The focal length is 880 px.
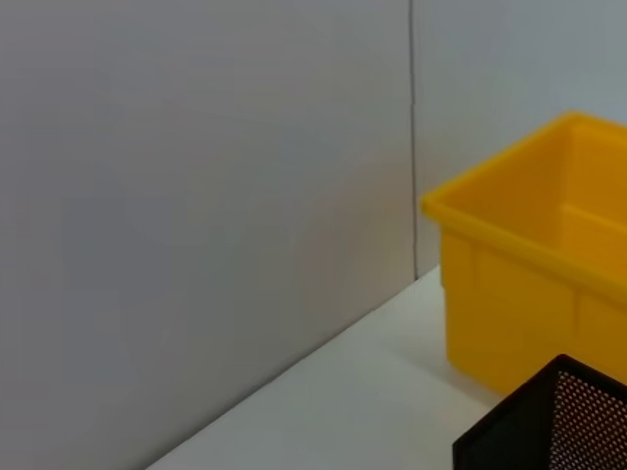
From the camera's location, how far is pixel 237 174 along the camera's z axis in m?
0.451

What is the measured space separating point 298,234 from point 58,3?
193 mm

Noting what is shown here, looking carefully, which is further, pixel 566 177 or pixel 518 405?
pixel 566 177

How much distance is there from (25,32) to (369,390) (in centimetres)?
27.5

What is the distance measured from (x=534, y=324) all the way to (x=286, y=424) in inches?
5.91

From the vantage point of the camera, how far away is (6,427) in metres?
0.403

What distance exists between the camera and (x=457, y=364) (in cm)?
51.5

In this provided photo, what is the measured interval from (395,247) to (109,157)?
0.234 m

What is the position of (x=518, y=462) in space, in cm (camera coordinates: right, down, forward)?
(8.7, 9.7, 37.0)

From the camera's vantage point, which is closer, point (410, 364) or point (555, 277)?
point (555, 277)

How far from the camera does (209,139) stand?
0.431 m

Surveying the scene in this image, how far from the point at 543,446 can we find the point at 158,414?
0.664ft

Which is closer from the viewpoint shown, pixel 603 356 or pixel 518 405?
pixel 518 405

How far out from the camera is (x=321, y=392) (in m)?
0.515

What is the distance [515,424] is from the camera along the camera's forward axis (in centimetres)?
35.3

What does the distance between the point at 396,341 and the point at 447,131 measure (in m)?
0.140

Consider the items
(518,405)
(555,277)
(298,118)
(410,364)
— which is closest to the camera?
(518,405)

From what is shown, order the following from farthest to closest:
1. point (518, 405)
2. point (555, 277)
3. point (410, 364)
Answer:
1. point (410, 364)
2. point (555, 277)
3. point (518, 405)

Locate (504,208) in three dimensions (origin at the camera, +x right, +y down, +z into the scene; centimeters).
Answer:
(11.1, -1.6, 51.0)

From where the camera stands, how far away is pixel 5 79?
1.140 feet

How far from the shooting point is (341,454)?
1.550ft

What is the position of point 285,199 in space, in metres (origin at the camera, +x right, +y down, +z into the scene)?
(-0.015, -0.019, 0.483)

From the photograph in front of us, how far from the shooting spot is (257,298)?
1.621 feet
